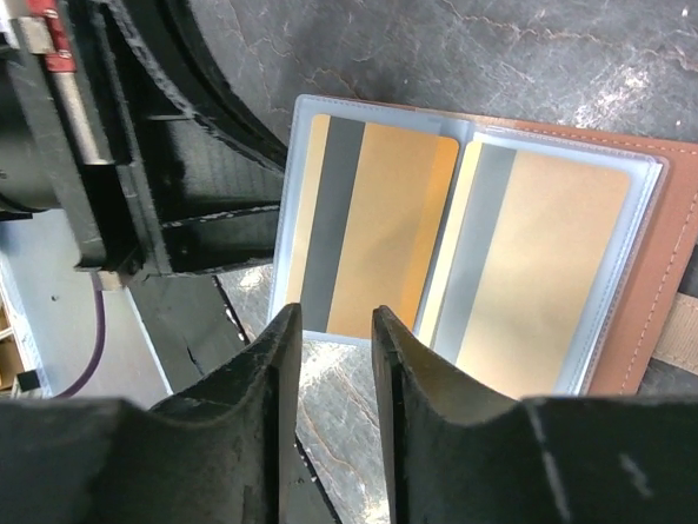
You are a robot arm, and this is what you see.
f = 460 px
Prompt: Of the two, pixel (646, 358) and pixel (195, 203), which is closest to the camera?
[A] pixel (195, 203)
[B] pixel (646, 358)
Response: [B]

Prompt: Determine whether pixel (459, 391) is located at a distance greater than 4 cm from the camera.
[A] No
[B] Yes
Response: [B]

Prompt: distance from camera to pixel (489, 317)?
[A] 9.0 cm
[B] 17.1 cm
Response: [B]

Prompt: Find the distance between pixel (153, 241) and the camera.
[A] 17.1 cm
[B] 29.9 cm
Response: [A]

